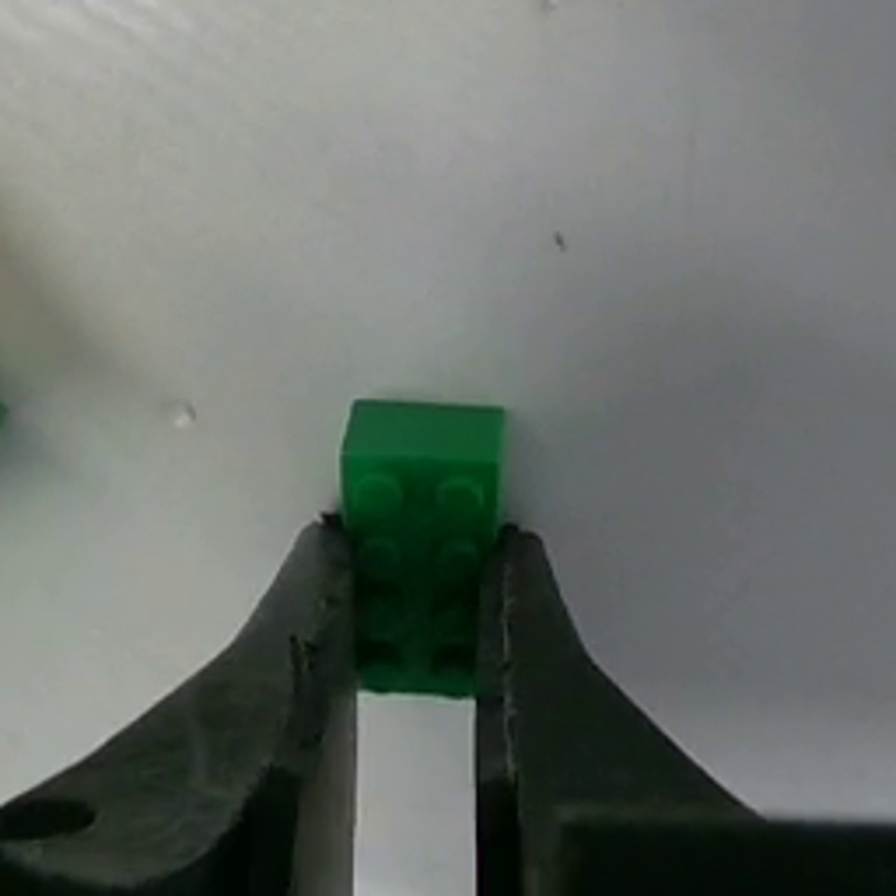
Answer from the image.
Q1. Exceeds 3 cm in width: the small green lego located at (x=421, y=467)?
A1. No.

